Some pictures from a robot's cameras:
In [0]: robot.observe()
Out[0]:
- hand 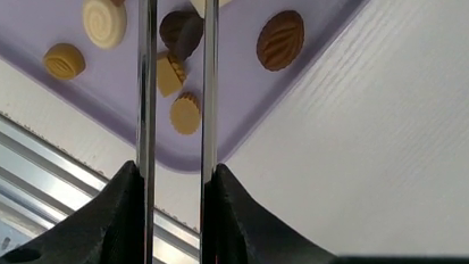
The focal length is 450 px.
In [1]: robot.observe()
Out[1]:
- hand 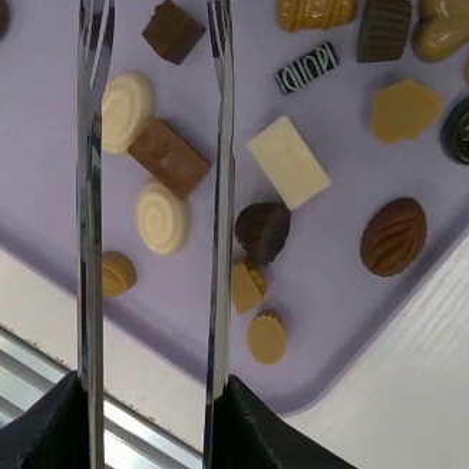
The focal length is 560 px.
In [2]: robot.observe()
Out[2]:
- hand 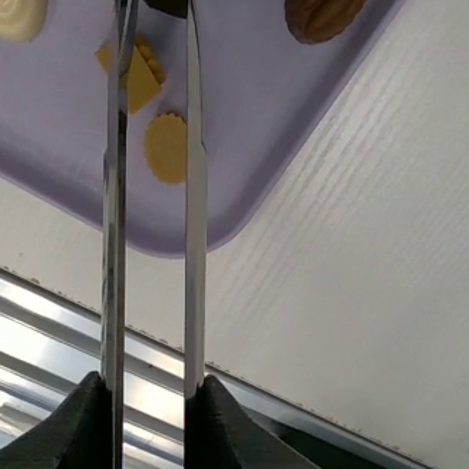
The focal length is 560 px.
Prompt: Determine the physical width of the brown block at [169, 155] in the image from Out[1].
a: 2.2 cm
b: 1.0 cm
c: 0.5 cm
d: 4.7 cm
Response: a

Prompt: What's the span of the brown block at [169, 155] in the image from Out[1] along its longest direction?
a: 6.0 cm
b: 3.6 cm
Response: b

